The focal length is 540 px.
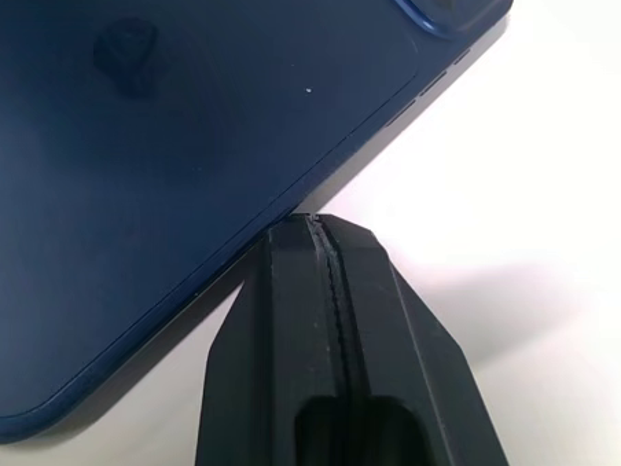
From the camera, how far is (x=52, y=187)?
80mm

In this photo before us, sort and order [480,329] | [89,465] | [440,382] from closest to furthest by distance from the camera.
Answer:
[440,382]
[89,465]
[480,329]

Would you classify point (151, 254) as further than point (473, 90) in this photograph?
No

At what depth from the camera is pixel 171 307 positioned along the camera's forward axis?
82 mm

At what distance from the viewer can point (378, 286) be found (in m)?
0.07

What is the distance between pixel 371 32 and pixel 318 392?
0.08m

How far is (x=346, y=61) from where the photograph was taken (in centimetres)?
10.6

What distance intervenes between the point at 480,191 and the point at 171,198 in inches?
2.80

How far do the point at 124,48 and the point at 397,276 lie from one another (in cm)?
6.0

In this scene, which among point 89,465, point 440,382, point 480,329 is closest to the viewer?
point 440,382

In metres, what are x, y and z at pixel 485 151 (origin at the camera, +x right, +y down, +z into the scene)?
(0.040, -0.019, 0.128)

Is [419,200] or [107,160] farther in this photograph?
[419,200]

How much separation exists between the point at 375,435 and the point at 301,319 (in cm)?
1.5

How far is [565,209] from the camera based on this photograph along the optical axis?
0.13m

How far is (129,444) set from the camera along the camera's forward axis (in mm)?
86

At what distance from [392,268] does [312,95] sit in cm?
4.1

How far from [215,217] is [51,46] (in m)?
0.04

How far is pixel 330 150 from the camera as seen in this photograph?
0.10m

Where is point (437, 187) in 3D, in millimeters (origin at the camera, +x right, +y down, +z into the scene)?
(27, -10, 120)

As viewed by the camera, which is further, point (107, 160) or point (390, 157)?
point (390, 157)

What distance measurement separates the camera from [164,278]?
3.25 inches

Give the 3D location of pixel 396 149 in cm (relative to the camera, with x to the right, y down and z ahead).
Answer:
(1.9, -1.9, 12.2)

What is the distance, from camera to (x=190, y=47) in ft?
0.31
